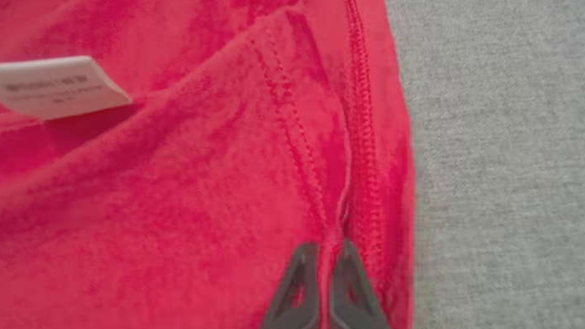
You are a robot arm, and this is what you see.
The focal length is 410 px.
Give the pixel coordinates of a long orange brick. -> I don't see the long orange brick anywhere in the frame.
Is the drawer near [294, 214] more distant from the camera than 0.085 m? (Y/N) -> I don't see any drawer in this image.
The stitched hem near [358, 132] or the point at [488, 8], which one's closer? -> The stitched hem near [358, 132].
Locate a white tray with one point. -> I can't find the white tray in this picture.
